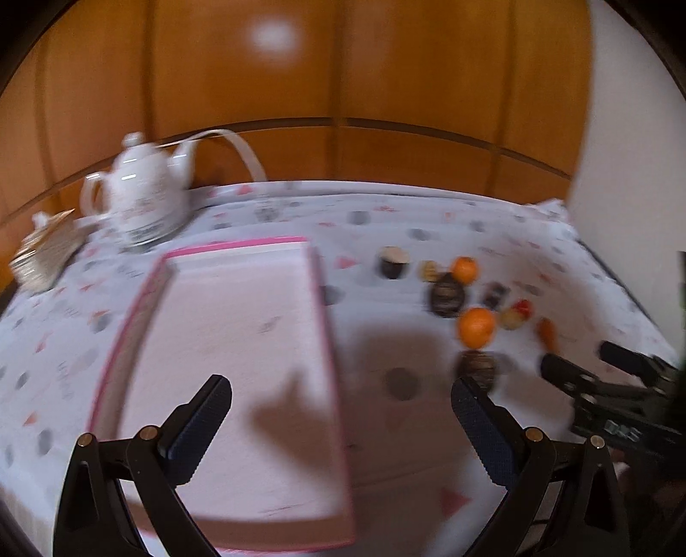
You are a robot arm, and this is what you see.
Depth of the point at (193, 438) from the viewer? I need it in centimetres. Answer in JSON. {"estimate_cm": 6.8}
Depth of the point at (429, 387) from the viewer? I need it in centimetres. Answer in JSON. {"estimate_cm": 19.9}
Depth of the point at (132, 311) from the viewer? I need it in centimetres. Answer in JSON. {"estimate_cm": 20.2}
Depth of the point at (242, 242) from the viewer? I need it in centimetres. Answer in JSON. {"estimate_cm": 29.9}
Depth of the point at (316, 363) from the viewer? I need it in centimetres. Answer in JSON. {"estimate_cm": 20.8}
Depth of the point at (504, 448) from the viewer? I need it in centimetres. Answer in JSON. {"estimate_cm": 5.8}
